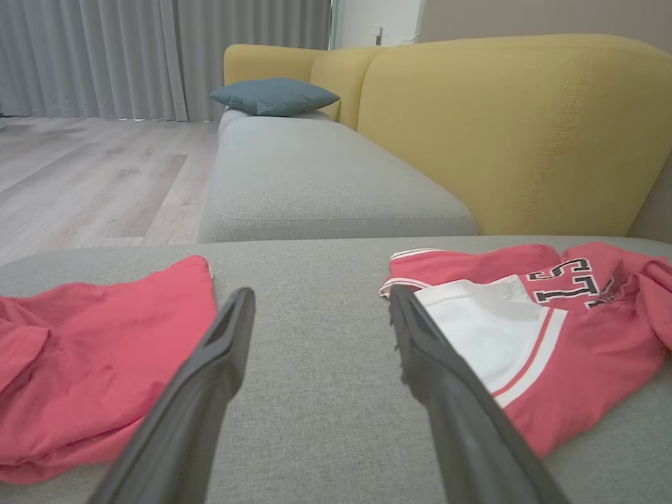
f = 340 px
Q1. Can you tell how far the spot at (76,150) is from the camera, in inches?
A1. I'd say 83 in.

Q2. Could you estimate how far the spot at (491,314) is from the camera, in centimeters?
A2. 29 cm or so.

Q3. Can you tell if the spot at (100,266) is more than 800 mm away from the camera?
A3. Nope

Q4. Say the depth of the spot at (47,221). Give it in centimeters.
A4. The spot at (47,221) sits about 122 cm away.

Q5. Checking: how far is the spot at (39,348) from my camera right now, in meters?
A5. It's about 0.19 m away.

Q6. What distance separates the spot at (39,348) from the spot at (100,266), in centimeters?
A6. Best guess: 19 cm.

